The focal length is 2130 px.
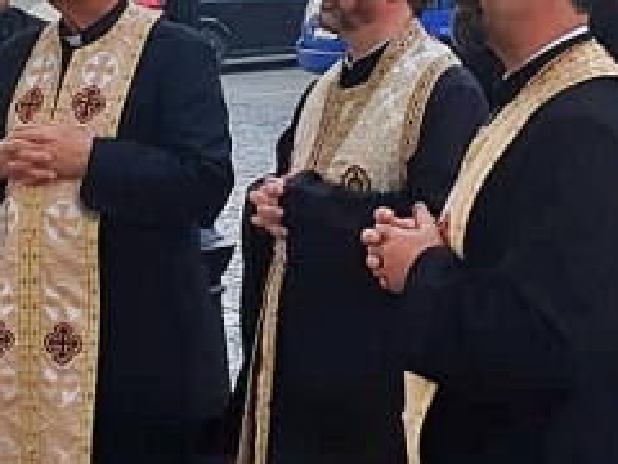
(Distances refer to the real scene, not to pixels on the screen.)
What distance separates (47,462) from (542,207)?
85.1 inches

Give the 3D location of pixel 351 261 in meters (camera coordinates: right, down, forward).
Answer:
(0.08, 0.06, 4.18)

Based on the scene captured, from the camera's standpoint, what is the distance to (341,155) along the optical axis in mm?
4324

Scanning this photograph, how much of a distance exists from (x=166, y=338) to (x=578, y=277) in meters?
2.04

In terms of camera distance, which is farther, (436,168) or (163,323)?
(163,323)

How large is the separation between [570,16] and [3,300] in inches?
84.7

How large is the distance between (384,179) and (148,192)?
2.91 feet

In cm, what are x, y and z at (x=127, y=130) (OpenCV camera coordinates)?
(-43, -24, 510)

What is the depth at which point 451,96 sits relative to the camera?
427cm

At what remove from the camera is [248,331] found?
4.64 metres

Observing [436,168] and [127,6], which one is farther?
[127,6]

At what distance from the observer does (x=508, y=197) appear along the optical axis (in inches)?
133

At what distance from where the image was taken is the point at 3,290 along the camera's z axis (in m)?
5.18

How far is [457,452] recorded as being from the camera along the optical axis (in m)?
3.48

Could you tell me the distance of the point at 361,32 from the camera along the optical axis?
439cm

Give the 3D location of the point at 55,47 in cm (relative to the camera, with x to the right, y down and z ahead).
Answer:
(-63, -45, 527)

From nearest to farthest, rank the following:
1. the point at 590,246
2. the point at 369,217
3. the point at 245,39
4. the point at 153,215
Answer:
the point at 590,246, the point at 369,217, the point at 153,215, the point at 245,39

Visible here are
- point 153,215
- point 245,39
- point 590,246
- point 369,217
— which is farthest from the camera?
point 245,39

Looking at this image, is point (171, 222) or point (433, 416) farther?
point (171, 222)

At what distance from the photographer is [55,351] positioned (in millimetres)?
5111

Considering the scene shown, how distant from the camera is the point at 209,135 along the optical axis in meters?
5.12

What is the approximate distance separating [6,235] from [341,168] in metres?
1.21

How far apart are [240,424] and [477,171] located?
1267mm
